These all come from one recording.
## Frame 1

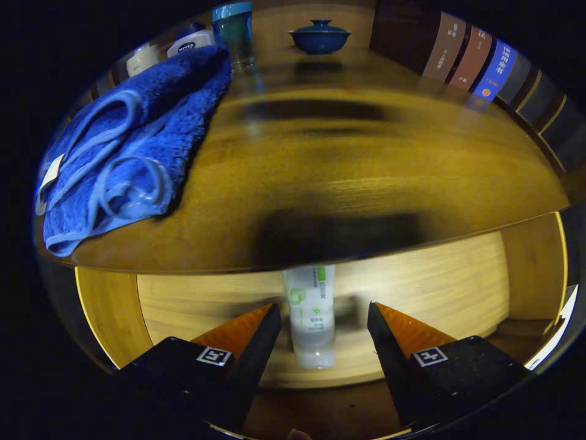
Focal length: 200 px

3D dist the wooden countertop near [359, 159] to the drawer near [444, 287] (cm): 18
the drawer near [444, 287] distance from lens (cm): 15
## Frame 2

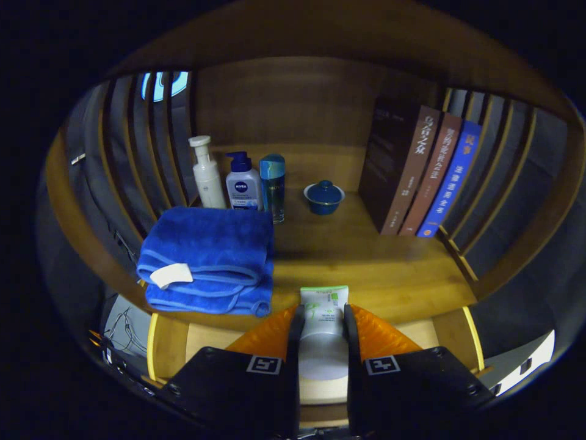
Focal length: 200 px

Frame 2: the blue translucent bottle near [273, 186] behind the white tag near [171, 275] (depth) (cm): 11
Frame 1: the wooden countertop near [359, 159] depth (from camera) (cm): 8
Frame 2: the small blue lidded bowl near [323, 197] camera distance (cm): 35
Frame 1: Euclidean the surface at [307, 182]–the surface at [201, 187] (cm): 5
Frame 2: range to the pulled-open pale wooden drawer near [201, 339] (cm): 27
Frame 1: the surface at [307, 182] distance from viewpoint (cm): 8
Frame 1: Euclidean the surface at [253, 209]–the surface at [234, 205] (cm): 1
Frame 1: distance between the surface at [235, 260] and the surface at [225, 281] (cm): 13
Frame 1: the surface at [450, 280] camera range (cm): 15
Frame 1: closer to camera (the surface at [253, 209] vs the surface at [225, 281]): surface at [253, 209]
